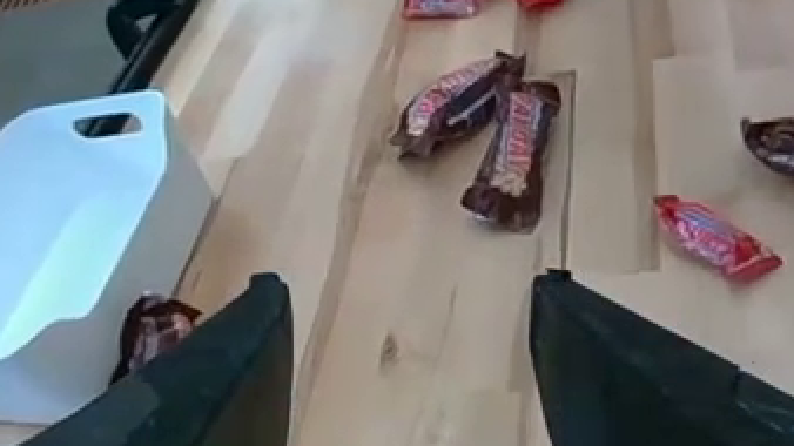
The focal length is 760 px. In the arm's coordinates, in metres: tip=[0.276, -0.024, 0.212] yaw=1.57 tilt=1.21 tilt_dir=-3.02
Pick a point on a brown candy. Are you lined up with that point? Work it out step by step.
Brown candy: pixel (146, 327)
Going straight down, the gripper lands: below the image
Offset right in the image ≈ -0.188 m
Offset up in the image ≈ 0.179 m
Image right, in the arm's axes = (cos(yaw), sin(yaw)) = (cos(1.57), sin(1.57)) = (0.001, 1.000)
Image up, in the arm's axes = (-sin(yaw), cos(yaw)) = (-1.000, 0.001)
Move = offset right × image right + offset up × image up = -0.188 × (0.001, 1.000) + 0.179 × (-1.000, 0.001) = (-0.179, -0.188) m
New position = tip + move = (0.276, -0.024) + (-0.179, -0.188) = (0.097, -0.212) m
Distance to move = √((-0.179)² + (-0.188)²) = 0.260 m
Lined up (within 0.02 m)? 0.260 ≥ 0.02, so no
